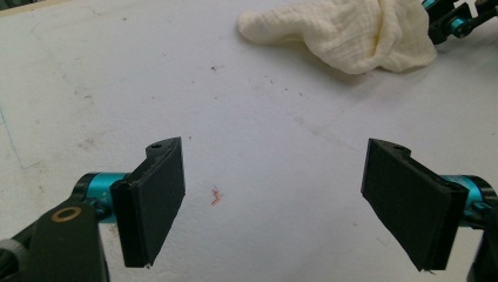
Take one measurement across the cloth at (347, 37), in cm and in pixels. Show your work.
Physical size ≈ 18.8 cm
Endpoints: (246, 37), (428, 37)
Size in pixels = 428 - 246 = 182 px
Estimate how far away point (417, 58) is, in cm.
25.9
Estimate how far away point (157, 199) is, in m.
0.080
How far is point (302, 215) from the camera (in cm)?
15.8
